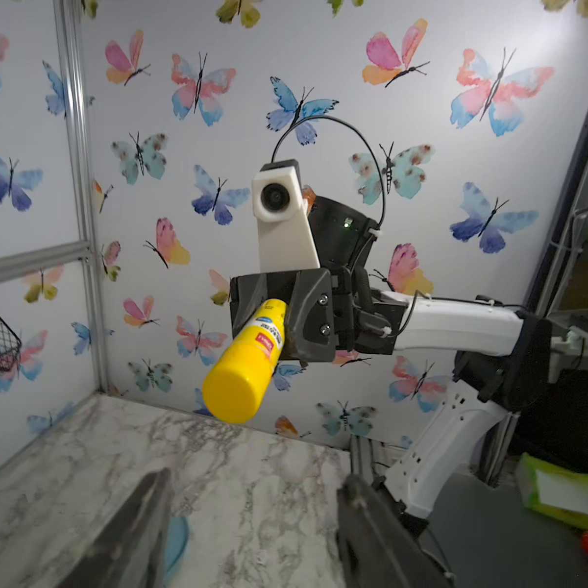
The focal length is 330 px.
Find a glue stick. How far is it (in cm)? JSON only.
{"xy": [237, 380], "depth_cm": 12.8}
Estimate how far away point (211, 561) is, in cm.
54.9
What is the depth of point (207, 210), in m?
0.749
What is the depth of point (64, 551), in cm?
54.4
